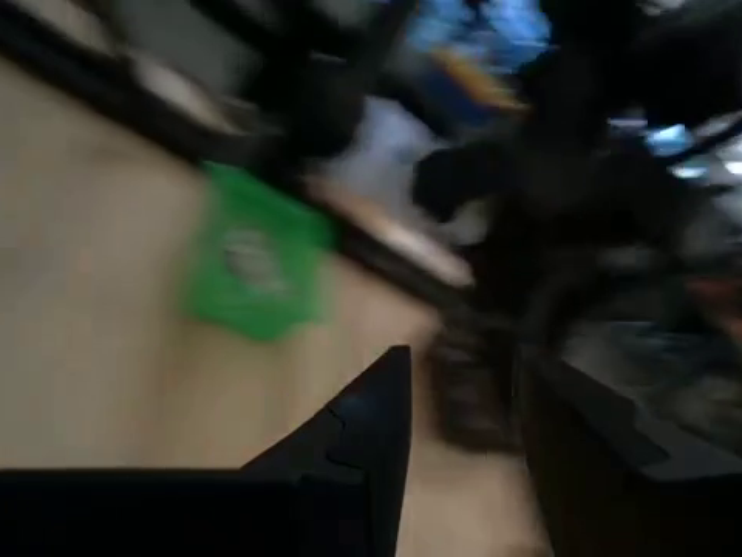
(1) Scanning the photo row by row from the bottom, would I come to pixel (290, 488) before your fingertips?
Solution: yes
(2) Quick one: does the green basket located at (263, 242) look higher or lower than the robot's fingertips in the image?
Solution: higher
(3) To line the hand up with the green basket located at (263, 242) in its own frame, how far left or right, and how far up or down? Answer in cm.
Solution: 16.6 to the left, 8.5 down
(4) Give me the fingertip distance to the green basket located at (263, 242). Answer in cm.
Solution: 43.0
